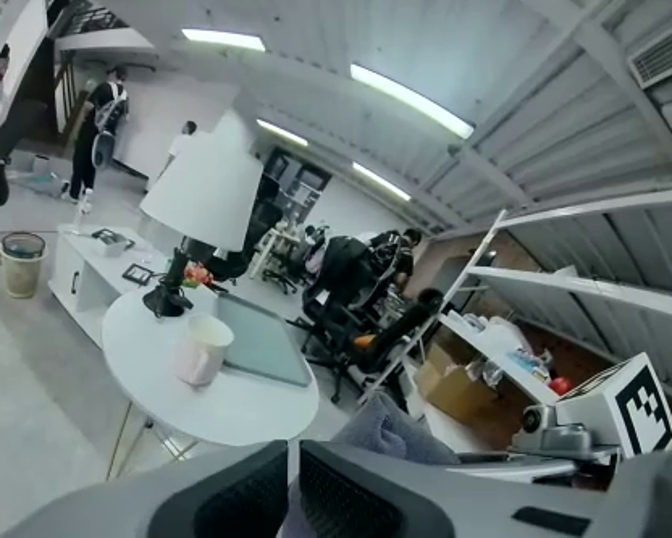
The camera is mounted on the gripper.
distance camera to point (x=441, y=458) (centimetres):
11.7
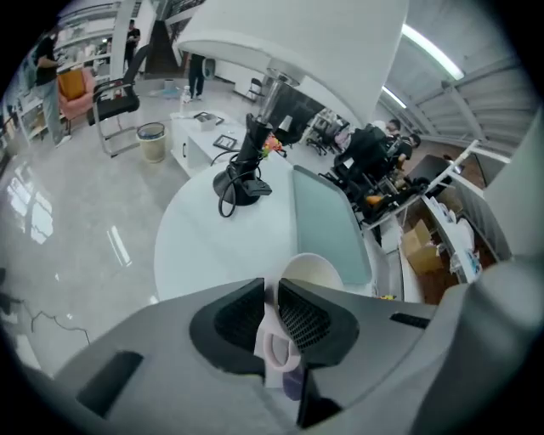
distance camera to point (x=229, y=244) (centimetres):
18.4
